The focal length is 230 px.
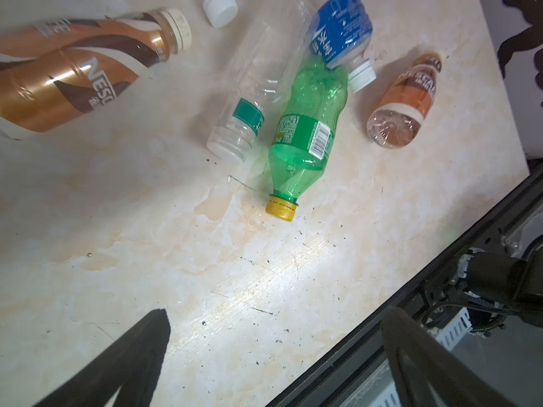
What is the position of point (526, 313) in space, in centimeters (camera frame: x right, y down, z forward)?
(30.0, 12.1, 27.0)

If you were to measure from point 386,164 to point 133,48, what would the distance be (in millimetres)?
318

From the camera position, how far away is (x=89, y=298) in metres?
0.212

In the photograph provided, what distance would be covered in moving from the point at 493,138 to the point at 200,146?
1.650 ft

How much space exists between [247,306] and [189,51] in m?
0.267

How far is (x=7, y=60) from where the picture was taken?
143 millimetres

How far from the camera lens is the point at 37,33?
154 millimetres

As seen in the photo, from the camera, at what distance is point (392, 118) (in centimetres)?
26.4

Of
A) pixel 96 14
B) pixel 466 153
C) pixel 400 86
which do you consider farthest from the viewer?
pixel 466 153

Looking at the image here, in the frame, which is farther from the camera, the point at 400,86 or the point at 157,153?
the point at 400,86

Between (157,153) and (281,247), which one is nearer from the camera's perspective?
(157,153)

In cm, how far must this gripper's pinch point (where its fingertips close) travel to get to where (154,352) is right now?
4.7

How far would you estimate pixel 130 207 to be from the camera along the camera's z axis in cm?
22.1

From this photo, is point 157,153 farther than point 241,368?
No

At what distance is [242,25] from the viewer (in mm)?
253

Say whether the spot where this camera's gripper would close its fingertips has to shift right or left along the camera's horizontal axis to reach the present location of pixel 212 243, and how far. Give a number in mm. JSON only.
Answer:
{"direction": "left", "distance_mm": 63}

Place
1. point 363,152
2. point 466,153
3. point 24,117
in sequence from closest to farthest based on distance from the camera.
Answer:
point 24,117 < point 363,152 < point 466,153

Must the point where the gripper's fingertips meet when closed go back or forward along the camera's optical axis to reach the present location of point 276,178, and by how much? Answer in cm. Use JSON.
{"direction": "forward", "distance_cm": 13.9}

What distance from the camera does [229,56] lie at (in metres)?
0.249

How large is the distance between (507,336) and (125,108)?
652mm

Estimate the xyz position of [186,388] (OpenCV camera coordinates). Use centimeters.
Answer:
(-8.8, 17.8, 24.0)

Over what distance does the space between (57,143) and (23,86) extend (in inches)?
2.51

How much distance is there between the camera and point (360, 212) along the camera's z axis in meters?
0.309

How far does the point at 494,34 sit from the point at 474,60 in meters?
0.148

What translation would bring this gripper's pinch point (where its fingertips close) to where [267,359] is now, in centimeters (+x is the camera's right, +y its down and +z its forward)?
(-0.5, 12.1, 17.1)

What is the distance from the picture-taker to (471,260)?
34.2 cm

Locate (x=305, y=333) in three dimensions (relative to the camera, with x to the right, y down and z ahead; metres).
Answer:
(0.042, 0.149, 0.284)
